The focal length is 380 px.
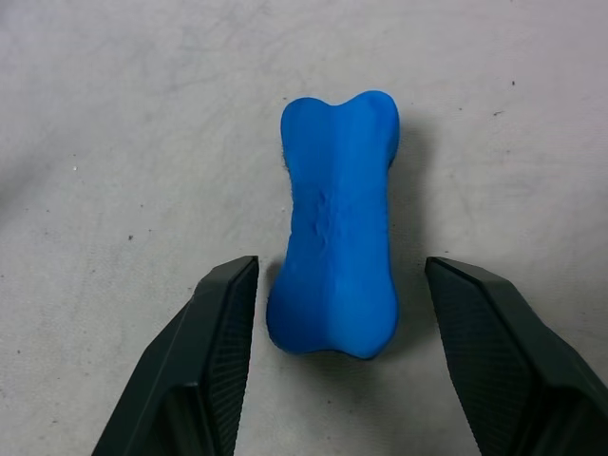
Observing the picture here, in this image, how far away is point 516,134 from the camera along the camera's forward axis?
122 mm

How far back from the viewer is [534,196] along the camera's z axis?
0.113 metres

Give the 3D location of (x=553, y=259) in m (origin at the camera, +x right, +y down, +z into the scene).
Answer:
(0.073, 0.009, 0.106)

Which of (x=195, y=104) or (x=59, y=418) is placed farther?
(x=195, y=104)

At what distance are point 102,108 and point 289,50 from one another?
7.6 cm

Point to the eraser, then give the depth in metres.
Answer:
(335, 222), 0.099 metres

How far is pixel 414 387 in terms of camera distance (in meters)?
0.097

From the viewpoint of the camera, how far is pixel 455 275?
0.289ft

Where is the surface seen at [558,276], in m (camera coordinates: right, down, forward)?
(0.073, 0.014, 0.104)

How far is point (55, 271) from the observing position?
0.405ft

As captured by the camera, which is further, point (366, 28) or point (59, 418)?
point (366, 28)

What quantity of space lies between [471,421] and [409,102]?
0.328 ft

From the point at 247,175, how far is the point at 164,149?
0.033 m

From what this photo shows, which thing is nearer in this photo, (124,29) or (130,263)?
(130,263)

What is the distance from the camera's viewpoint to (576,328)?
0.099 meters

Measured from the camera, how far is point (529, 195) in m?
0.114

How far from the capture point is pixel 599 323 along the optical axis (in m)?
0.099

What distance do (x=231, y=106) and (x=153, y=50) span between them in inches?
1.73
